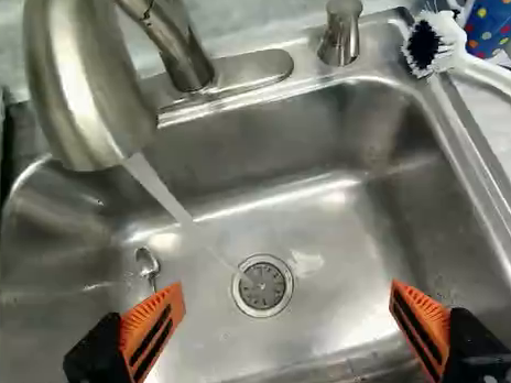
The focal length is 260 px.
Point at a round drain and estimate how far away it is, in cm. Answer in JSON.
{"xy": [263, 295], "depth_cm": 47.9}
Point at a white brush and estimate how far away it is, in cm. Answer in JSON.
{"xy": [434, 47], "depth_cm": 29.2}
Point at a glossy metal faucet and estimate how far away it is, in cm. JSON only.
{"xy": [96, 116], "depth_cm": 11.1}
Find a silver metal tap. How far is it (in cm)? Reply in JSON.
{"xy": [338, 50], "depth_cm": 33.1}
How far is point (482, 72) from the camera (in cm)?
30.2
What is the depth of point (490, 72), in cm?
29.9
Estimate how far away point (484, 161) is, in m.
0.29
